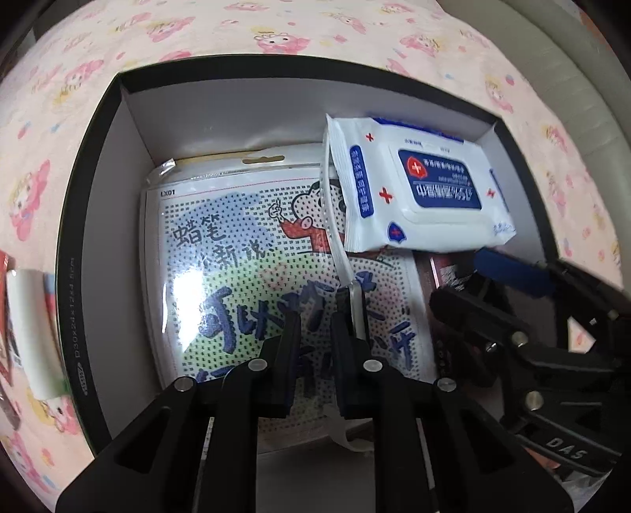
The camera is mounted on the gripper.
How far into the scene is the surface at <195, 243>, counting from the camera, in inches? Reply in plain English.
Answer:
The distance between the lens and the surface at <195, 243> is 5.6 inches.
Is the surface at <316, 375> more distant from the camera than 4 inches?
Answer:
yep
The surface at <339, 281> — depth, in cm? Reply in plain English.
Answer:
Along the camera's viewing axis, the surface at <339, 281> is 15.4 centimeters out.
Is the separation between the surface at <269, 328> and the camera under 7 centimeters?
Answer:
nope
